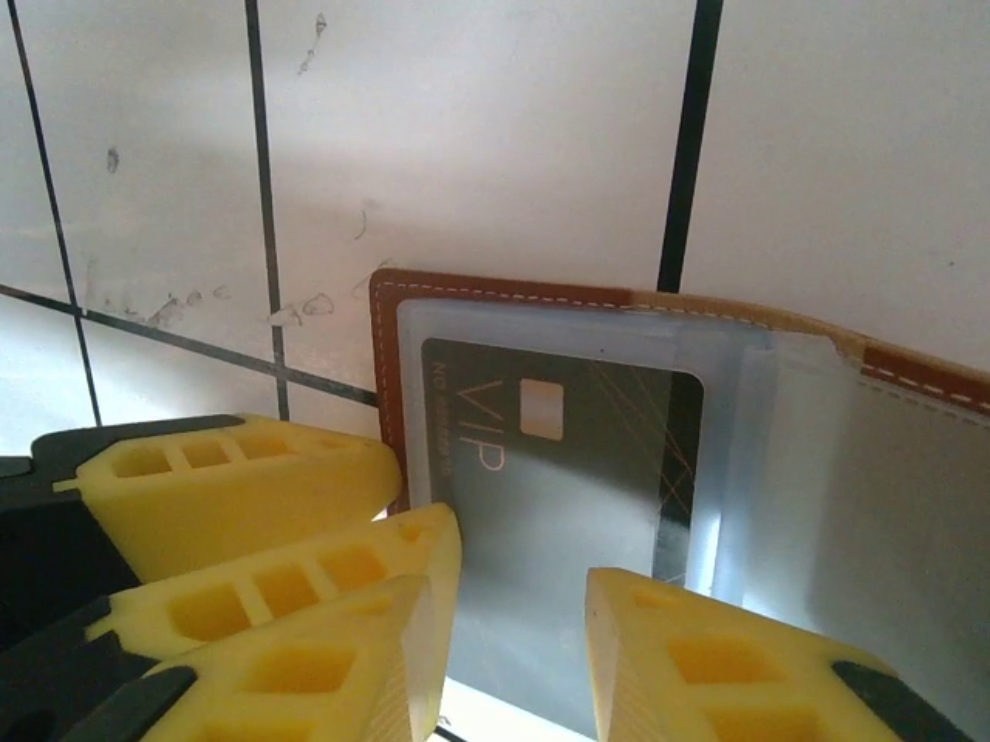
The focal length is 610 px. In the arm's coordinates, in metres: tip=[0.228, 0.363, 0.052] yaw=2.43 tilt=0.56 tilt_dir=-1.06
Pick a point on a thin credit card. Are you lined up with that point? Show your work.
Thin credit card: pixel (565, 456)
Going straight down, the gripper lands at: (576, 527)
Error right in the image: about -0.003 m
Error up in the image: about 0.014 m
Image right, in the arm's axes = (cos(yaw), sin(yaw)) = (cos(2.43), sin(2.43)) = (-0.757, 0.653)
Image up, in the arm's axes = (-sin(yaw), cos(yaw)) = (-0.653, -0.757)
Move = error right * image right + error up * image up = -0.003 * (-0.757, 0.653) + 0.014 * (-0.653, -0.757) = (-0.007, -0.013) m
Goal = tip + move = (0.228, 0.363) + (-0.007, -0.013) = (0.221, 0.350) m
Distance to move = sqrt((-0.007)^2 + (-0.013)^2) = 0.015 m
Lined up (within 0.02 m)? 0.015 < 0.02, so yes
